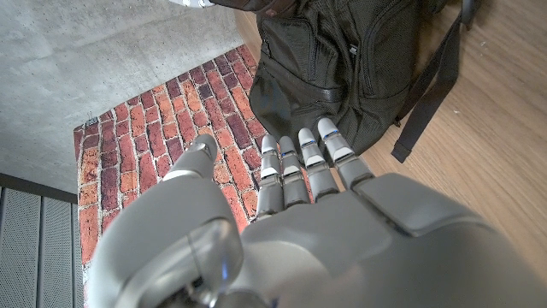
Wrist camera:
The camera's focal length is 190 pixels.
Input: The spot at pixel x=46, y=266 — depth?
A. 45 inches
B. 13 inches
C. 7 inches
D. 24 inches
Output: A. 45 inches
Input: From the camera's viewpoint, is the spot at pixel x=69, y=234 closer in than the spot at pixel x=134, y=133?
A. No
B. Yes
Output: A. No
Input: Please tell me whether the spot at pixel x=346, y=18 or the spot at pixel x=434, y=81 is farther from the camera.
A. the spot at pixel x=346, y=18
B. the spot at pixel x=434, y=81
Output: B. the spot at pixel x=434, y=81
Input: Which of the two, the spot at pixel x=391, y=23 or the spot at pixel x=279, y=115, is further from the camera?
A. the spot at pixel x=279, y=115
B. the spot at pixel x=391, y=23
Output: A. the spot at pixel x=279, y=115
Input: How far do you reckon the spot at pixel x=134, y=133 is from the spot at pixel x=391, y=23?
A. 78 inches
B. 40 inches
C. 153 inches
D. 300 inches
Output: B. 40 inches
